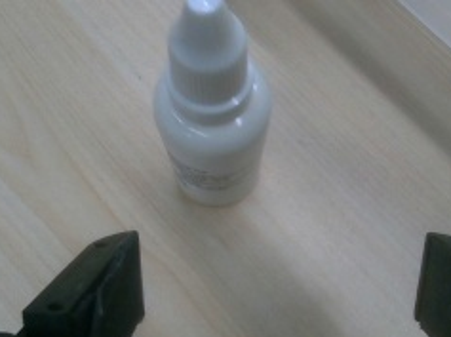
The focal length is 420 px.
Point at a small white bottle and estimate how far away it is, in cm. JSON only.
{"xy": [212, 92], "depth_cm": 8.8}
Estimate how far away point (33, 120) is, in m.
0.154
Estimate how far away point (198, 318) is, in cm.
14.0
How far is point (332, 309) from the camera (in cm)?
14.3
